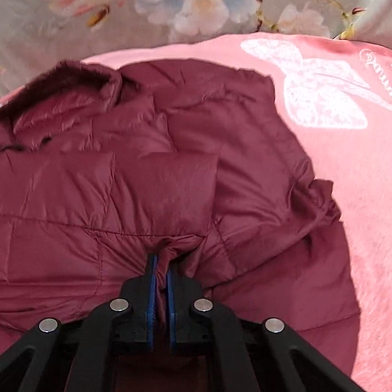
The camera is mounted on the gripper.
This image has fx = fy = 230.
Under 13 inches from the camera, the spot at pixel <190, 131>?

yes

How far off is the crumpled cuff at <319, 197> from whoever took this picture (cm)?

12.0 centimeters

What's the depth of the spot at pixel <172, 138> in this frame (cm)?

15.9 centimeters

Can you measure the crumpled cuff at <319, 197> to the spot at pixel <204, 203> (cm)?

6.8 centimeters

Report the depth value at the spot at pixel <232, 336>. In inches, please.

2.4 inches

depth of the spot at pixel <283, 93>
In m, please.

0.239 meters

